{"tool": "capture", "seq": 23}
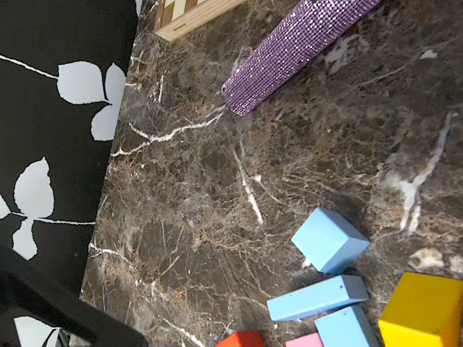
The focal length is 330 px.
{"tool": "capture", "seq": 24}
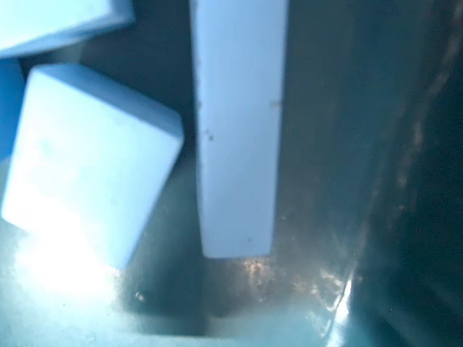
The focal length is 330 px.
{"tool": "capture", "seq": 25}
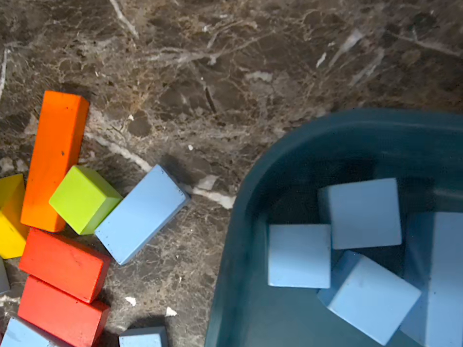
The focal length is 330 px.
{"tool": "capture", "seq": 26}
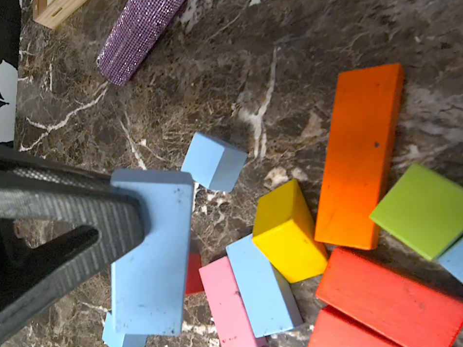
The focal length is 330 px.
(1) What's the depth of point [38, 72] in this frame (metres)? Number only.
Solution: 0.469
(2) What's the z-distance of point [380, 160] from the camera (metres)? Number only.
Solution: 0.192
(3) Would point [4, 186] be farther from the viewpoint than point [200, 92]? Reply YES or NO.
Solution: NO
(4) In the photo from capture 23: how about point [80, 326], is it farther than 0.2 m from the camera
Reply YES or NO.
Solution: NO
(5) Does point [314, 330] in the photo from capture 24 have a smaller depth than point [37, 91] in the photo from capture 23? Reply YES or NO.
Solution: YES
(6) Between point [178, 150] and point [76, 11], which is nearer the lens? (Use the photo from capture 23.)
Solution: point [178, 150]
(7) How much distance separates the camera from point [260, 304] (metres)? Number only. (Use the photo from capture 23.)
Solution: 0.294
